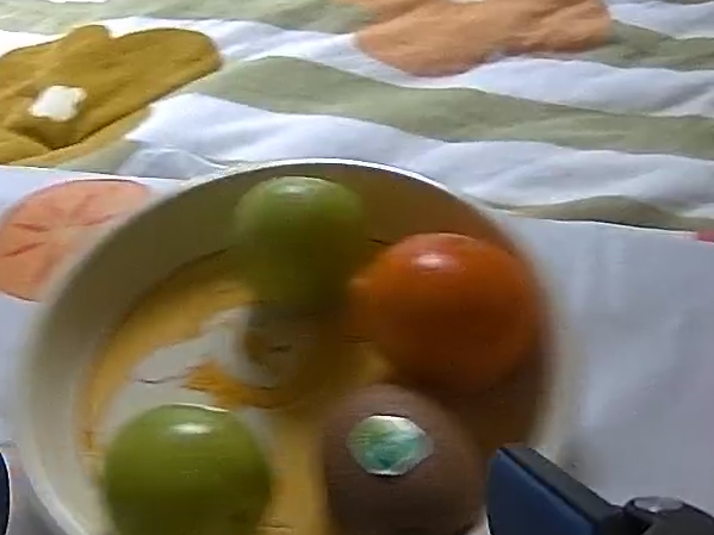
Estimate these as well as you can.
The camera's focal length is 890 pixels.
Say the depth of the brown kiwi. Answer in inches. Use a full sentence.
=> The camera sees the brown kiwi at a depth of 10 in.
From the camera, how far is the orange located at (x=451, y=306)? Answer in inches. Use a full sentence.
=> The scene depth at the orange located at (x=451, y=306) is 11 in.
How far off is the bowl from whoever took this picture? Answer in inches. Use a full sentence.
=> The image puts the bowl at a depth of 15 in.
